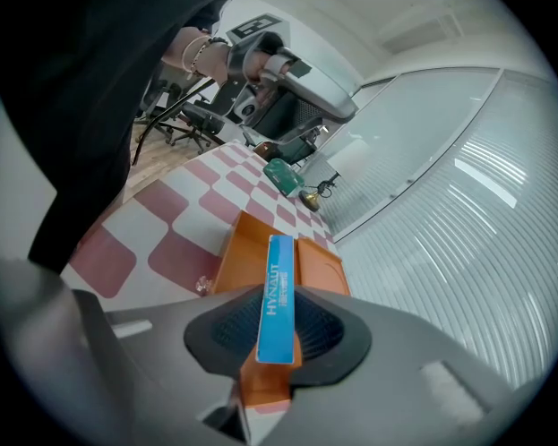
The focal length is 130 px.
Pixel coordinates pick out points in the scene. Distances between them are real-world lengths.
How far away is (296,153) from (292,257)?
4.601 feet

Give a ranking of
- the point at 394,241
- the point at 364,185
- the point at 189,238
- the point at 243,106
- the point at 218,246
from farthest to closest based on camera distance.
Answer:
the point at 364,185 → the point at 394,241 → the point at 218,246 → the point at 189,238 → the point at 243,106

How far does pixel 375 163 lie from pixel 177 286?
89.6 cm

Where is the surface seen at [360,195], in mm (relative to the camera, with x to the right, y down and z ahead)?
(410, -136, 609)

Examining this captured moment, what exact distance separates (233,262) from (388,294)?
46.6 centimetres

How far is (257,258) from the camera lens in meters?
0.239

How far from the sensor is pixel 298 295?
9.5 centimetres

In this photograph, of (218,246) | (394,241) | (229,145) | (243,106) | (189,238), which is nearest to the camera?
(243,106)

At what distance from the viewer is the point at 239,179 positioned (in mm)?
371

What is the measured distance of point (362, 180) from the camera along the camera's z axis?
642mm

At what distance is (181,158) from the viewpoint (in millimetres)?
1194

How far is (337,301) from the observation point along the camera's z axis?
2.84 inches

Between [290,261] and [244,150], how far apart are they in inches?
23.07

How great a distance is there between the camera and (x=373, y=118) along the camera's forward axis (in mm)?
757

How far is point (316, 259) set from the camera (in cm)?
25.4

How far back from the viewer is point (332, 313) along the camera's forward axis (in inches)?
2.40

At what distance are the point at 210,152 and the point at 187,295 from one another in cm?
37.8

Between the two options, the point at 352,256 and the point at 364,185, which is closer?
the point at 352,256

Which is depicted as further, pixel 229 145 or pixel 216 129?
pixel 216 129

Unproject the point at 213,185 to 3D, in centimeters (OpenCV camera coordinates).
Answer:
(-14.8, -8.4, 28.0)

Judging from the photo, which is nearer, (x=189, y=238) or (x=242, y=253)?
(x=189, y=238)

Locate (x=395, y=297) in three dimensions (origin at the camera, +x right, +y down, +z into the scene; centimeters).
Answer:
(35.5, 23.1, 30.4)

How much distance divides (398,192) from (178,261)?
2.248ft
